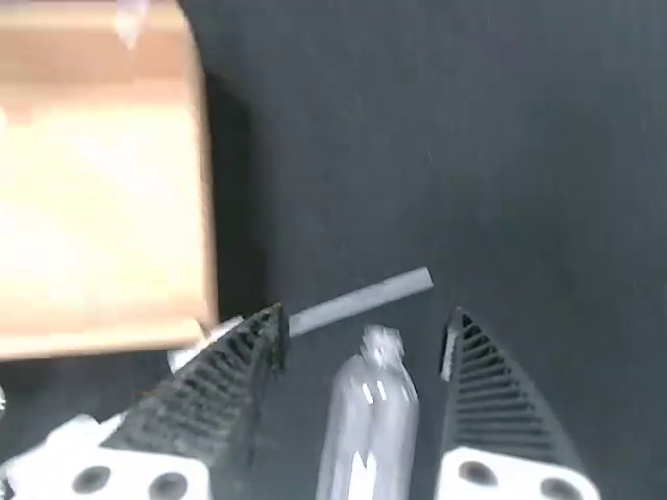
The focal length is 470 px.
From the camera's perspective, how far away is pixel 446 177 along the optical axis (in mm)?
274

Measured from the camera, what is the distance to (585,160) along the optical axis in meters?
0.280

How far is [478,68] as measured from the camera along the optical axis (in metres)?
0.282

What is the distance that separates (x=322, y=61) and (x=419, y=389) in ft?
0.637

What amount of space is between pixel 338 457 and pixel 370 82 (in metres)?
0.207

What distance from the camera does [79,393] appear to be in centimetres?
25.0

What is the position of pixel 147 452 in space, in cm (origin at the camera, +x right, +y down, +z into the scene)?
(-3.0, 3.5, 8.0)

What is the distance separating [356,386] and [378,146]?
0.135 meters

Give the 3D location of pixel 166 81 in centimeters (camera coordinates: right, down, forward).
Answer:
(-9.1, -9.3, 27.0)

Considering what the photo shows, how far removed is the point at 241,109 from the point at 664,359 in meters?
0.281

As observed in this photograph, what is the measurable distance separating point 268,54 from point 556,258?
8.00 inches

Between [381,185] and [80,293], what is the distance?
17.4 centimetres

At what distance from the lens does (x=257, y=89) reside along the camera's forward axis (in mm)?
273

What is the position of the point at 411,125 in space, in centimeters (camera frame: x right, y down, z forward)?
(4.9, -7.0, 27.6)

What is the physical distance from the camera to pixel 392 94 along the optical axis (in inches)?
10.92

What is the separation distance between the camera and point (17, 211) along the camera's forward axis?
257 mm

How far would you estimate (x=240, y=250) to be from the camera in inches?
10.33

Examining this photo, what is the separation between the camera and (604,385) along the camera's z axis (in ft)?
0.877
